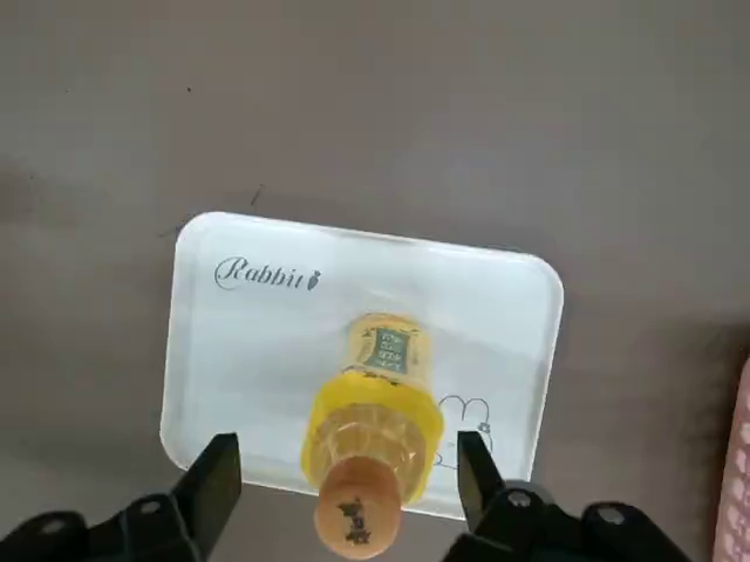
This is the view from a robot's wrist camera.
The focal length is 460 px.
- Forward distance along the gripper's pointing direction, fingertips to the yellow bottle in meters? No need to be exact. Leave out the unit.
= 0.03
